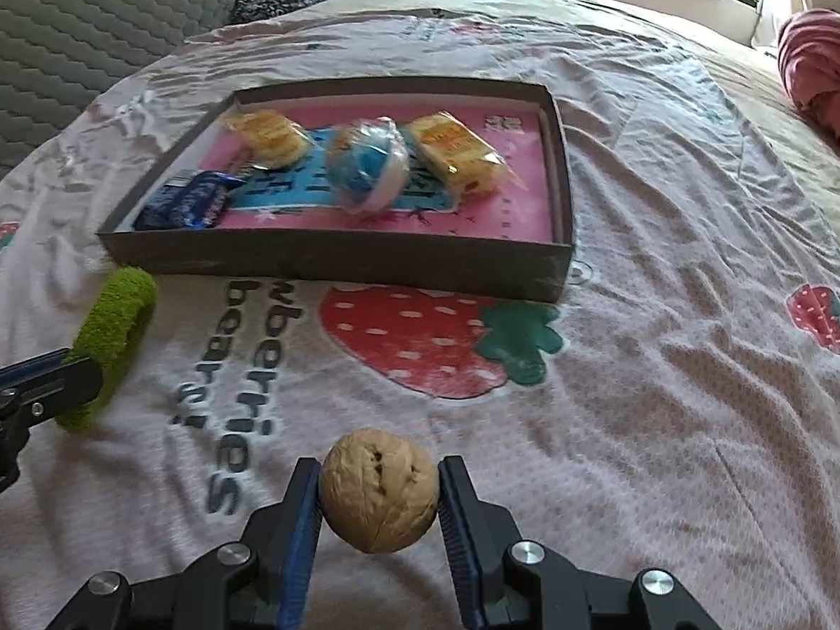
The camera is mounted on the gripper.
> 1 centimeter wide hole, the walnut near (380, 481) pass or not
no
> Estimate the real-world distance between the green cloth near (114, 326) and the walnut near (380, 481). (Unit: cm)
14.4 centimeters
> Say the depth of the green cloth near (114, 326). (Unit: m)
0.168 meters
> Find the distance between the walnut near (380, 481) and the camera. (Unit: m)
0.097 meters
